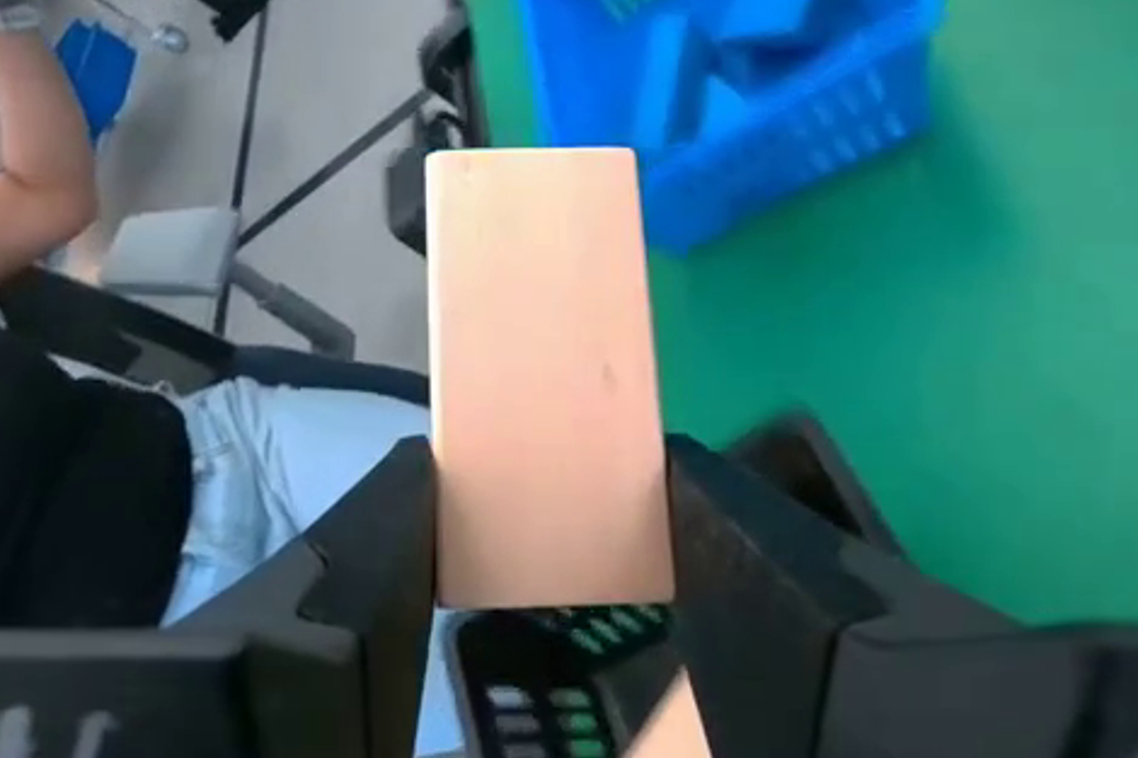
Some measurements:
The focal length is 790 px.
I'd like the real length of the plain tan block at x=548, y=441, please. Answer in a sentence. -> Lengthwise, the plain tan block at x=548, y=441 comes in at around 0.056 m.
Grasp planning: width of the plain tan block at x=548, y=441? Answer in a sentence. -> The plain tan block at x=548, y=441 measures 0.027 m across.
